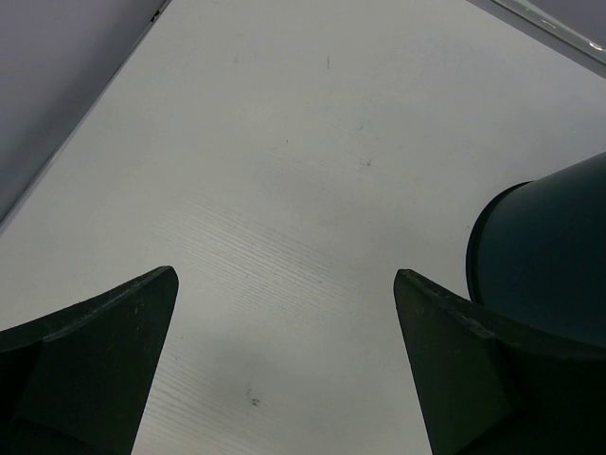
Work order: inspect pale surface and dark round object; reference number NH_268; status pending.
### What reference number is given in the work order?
The reference number is NH_268.

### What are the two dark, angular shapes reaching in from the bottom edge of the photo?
Gripper fingers

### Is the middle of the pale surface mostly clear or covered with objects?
The middle of the pale surface is mostly clear.

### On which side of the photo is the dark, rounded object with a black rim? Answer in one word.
Right

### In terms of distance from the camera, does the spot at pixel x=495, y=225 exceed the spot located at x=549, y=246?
yes

